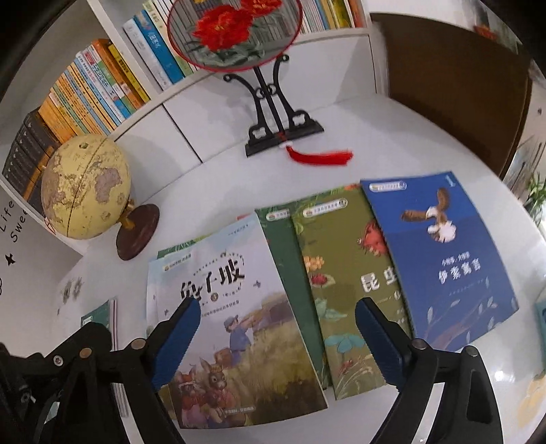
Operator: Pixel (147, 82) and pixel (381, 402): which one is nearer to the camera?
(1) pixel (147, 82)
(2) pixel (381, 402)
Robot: (2) pixel (381, 402)
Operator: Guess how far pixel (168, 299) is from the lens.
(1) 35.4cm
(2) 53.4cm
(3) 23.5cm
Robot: (3) 23.5cm
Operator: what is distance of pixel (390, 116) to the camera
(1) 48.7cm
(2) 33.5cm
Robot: (2) 33.5cm
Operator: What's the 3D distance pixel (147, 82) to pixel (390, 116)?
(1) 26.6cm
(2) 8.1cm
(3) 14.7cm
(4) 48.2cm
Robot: (4) 48.2cm
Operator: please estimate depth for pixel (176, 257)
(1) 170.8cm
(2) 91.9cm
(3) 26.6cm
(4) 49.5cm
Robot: (3) 26.6cm
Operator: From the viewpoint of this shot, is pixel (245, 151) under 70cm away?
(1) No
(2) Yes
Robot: (2) Yes
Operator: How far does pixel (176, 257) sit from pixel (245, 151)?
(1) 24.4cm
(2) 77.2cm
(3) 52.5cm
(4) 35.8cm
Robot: (1) 24.4cm
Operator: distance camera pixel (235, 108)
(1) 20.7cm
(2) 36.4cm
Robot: (2) 36.4cm
